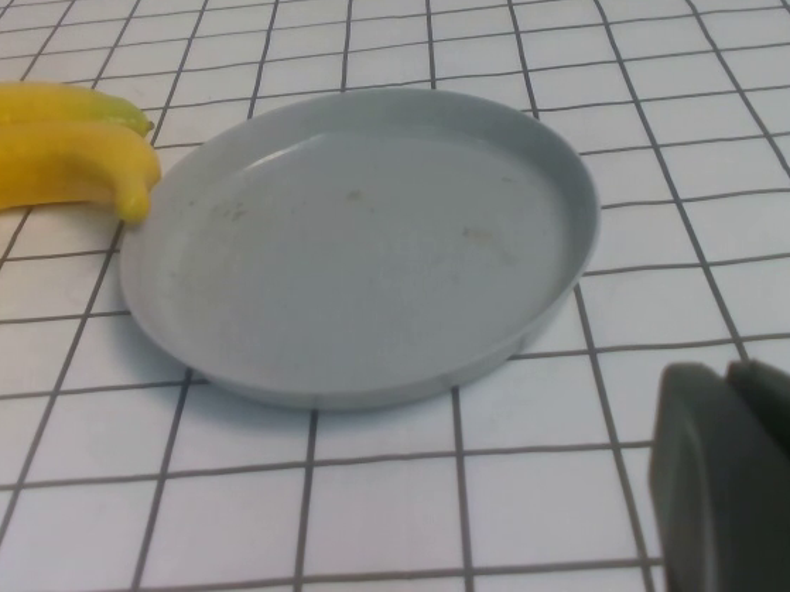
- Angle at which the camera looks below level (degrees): 43°
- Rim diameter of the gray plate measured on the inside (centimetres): 18.3cm
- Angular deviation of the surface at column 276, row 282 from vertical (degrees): 89°
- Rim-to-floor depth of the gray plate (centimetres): 1.5cm
